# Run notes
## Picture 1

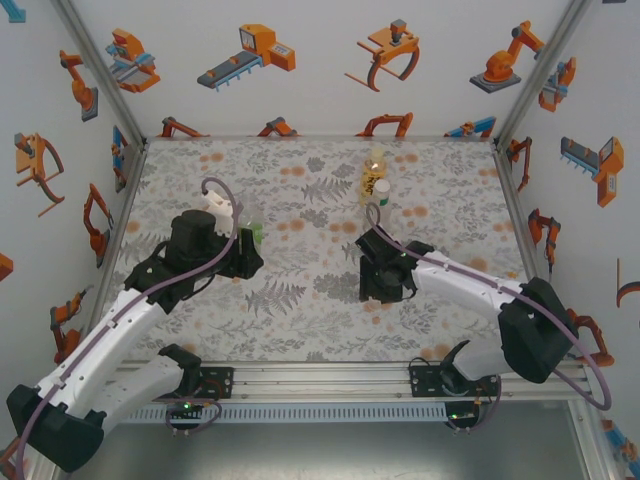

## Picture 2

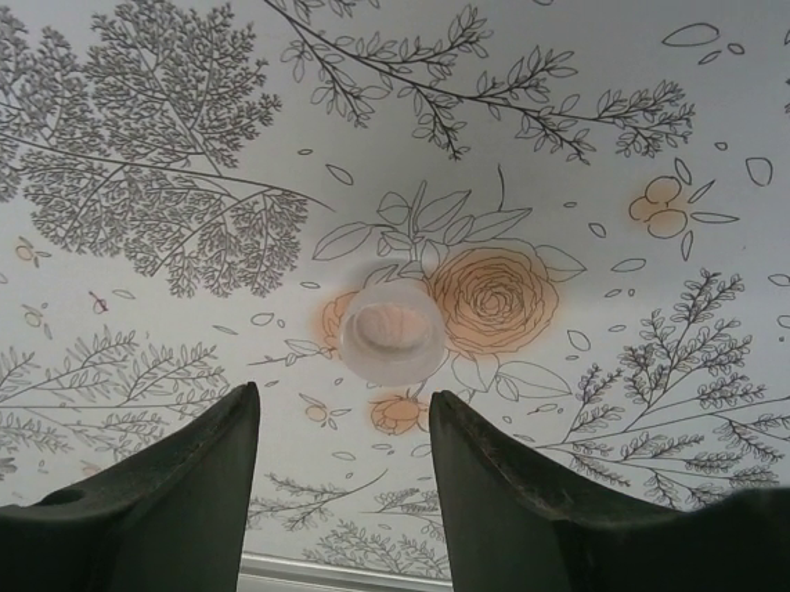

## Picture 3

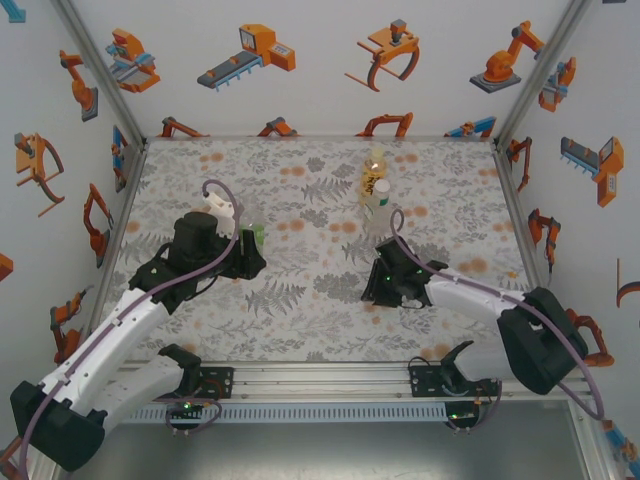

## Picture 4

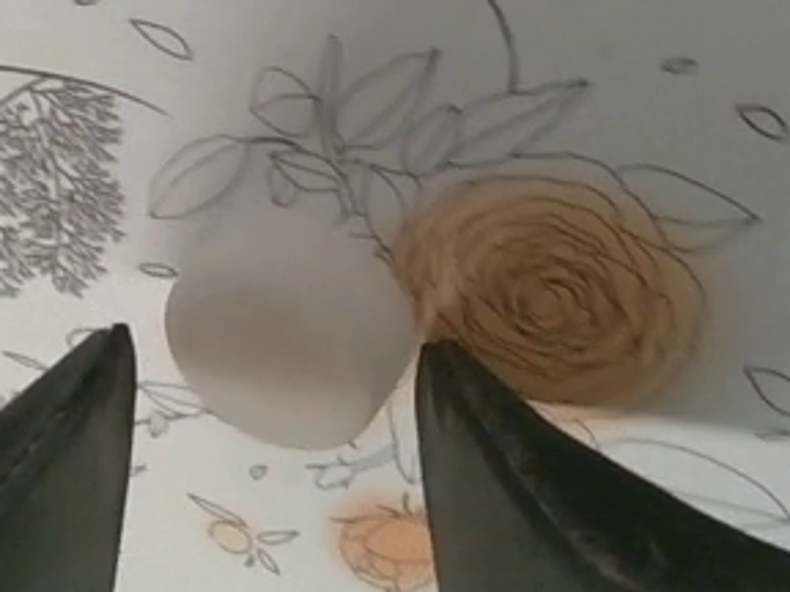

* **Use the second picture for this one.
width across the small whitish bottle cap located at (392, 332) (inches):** 1.3
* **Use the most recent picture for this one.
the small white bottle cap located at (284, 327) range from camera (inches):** 5.5
